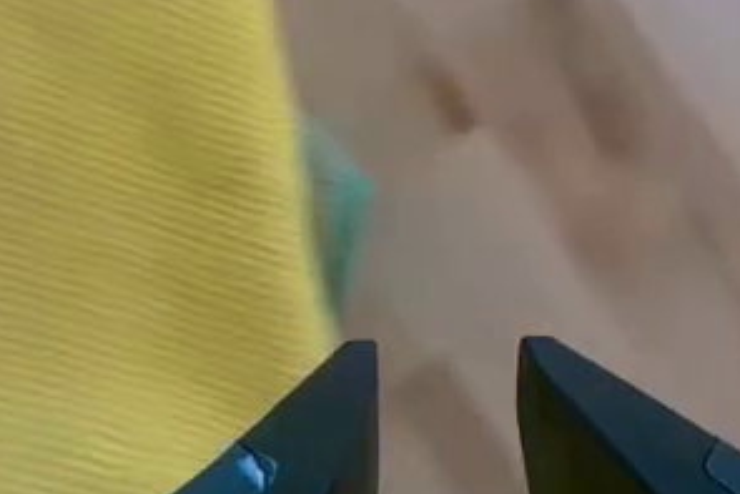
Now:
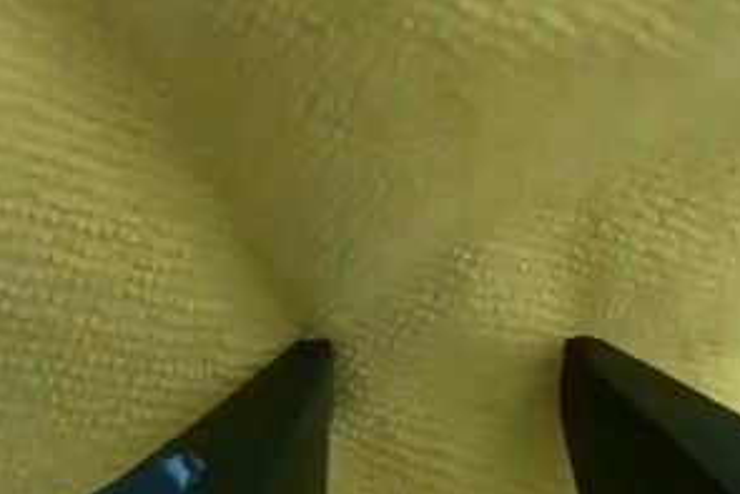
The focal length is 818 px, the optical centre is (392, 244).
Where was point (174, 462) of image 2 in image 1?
on the gripper
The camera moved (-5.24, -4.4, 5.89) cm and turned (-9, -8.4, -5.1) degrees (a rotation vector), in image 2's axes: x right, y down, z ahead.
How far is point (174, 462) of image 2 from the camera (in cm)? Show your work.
In image 1: it moves with the camera, so can't triangulate
Depth by eye ≈ 6.8 cm
